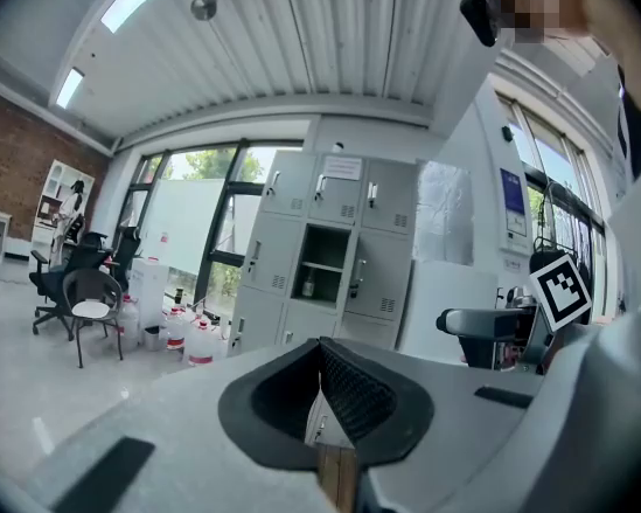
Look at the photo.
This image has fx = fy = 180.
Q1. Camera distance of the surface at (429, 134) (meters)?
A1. 1.362 meters.

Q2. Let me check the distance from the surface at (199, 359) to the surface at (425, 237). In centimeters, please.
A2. 182.3 centimeters.

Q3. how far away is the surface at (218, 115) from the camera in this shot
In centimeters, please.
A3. 156.8 centimeters.

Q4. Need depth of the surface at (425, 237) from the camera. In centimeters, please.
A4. 90.6 centimeters.

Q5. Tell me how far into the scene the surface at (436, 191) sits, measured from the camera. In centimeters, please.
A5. 92.9 centimeters.

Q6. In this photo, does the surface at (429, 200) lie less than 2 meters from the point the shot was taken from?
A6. Yes.

